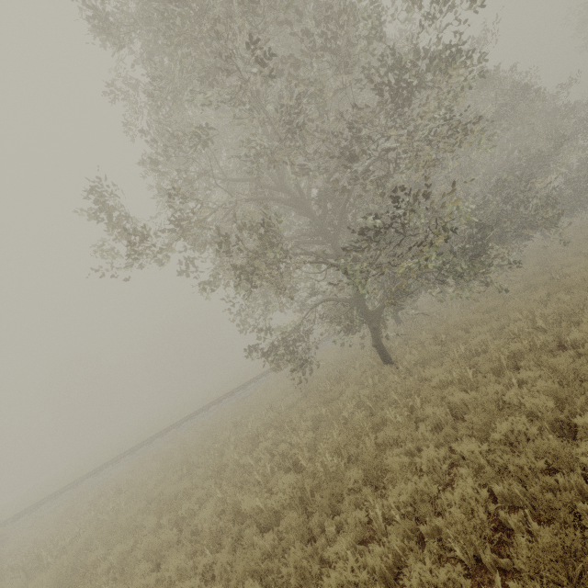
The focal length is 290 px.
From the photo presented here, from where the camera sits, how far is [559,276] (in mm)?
12844

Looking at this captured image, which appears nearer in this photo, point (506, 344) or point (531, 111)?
point (506, 344)

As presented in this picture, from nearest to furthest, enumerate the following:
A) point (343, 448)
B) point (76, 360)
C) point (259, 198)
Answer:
point (343, 448), point (259, 198), point (76, 360)

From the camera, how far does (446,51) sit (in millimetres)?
7297

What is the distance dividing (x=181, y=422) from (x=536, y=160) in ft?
91.4

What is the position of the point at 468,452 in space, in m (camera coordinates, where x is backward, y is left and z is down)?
(-5.27, -3.12, 2.84)

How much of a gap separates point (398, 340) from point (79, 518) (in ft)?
56.8

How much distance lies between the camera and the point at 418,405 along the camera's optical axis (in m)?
7.71

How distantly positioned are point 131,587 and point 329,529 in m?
4.44

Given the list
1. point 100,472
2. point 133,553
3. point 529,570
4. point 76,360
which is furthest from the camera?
point 76,360

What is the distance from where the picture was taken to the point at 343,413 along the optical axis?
9469 millimetres

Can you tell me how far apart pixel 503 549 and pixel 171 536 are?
24.5 feet

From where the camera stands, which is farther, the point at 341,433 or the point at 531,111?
the point at 531,111

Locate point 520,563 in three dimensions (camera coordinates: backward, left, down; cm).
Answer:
(-316, -243, 290)

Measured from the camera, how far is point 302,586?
16.1 ft

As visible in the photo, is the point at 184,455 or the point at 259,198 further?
the point at 184,455

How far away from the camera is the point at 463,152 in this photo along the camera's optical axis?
17.3m

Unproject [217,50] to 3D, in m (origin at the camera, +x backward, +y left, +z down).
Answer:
(-7.90, 2.06, -6.53)

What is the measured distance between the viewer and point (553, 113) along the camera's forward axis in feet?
58.8

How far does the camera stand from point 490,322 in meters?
11.6

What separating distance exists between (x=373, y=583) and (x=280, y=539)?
2.60m

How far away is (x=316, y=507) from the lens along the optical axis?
19.7ft
